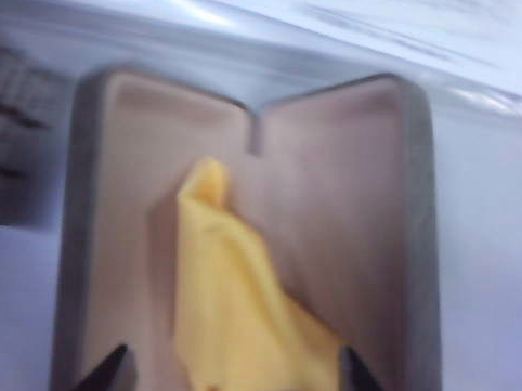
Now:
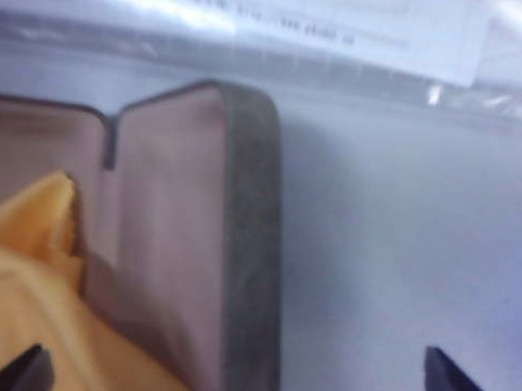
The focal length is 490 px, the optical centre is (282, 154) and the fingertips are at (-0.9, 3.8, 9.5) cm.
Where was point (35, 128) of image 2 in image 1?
[195, 118]
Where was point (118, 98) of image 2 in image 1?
[255, 97]
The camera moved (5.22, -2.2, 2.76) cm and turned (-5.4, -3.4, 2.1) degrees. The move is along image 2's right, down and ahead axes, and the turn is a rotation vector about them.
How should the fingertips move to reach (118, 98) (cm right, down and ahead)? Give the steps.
Same point in image 1: (255, 97)
Lens distortion: small
Corrected for the turn = (255, 97) rotated by (5.4, 3.4, -2.1) degrees = (281, 50)
Shift in x = 281 − 118 = 163 px
Pixels from centre = 281 − 282 = -1 px
Depth = (focal length × move right − pixels from centre × move ahead) / shift = (490 × 5.22 − (-1) × 2.76) / 163 = (2557.8 − (-2.76)) / 163 = 2560.56 / 163 = 15.7 cm
Right of the camera = (x − centre x) × depth / focal length = (118 − 282) × 15.7 / 490 = -5.3 cm
Down from the camera = (y − centre y) × depth / focal length = (98 − 154) × 15.7 / 490 = -1.8 cm
From the fingertips = (right, down, depth) − fingertips = (-5.3, -1.8, 15.7) − (-0.9, 3.8, 9.5) = (-4.4, -5.6, 6.2) cm
Between the fingers? no
